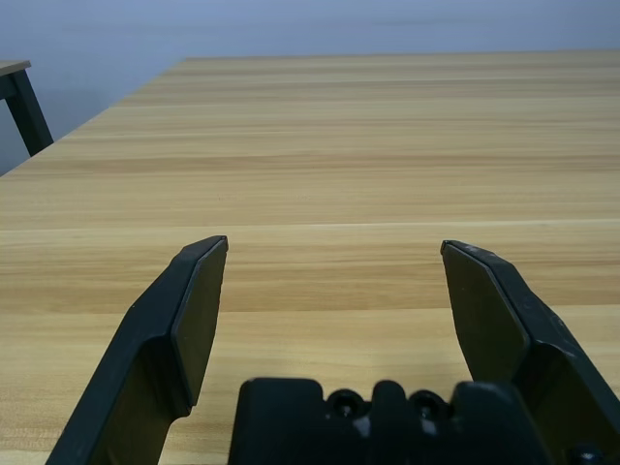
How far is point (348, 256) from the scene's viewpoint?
247mm

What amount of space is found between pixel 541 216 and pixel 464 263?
22.5 centimetres

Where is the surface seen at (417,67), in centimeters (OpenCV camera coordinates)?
(21.6, -34.0, 76.8)

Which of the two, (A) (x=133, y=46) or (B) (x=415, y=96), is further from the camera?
(A) (x=133, y=46)

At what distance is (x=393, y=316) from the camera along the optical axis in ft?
0.666

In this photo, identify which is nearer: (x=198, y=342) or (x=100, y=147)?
(x=198, y=342)

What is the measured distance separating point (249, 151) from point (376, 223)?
0.618 feet

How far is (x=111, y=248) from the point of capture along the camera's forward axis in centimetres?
25.6

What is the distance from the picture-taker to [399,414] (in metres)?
0.060

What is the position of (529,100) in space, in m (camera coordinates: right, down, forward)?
(0.324, -0.200, 0.560)

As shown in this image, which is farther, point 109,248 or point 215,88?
point 215,88

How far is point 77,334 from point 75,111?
107.3 cm

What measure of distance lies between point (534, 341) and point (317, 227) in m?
0.209

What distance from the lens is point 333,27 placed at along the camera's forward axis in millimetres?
863

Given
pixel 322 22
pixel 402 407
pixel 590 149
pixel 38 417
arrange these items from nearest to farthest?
pixel 402 407
pixel 38 417
pixel 590 149
pixel 322 22

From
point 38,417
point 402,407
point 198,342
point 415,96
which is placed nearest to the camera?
point 402,407

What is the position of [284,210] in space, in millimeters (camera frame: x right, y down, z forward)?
(-20, -19, 300)

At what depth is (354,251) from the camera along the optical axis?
0.251 meters

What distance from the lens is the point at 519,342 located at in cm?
7.8

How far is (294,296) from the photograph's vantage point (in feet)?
0.704

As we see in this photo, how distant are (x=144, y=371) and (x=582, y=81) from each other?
81.1cm

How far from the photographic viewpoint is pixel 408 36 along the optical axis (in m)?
0.857

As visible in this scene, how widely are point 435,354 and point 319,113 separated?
16.16 inches
